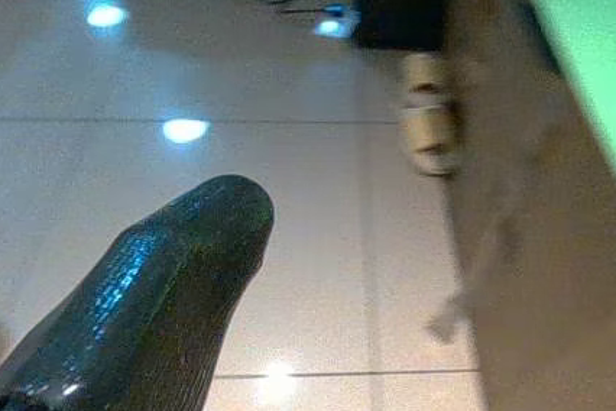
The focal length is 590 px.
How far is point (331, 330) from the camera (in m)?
0.89
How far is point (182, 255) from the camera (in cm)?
7.3
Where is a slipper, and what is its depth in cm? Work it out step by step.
Position in the image: (428, 126)
Edge pixels: (425, 108), (435, 174)
Size in the image = sqrt((435 - 425)**2 + (174 - 108)**2) = 67 px
True size ~ 13.1 cm
Distance = focal length * true size / size in the image = 590 * 13.1 / 67 = 115.4 cm
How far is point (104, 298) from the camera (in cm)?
6.5
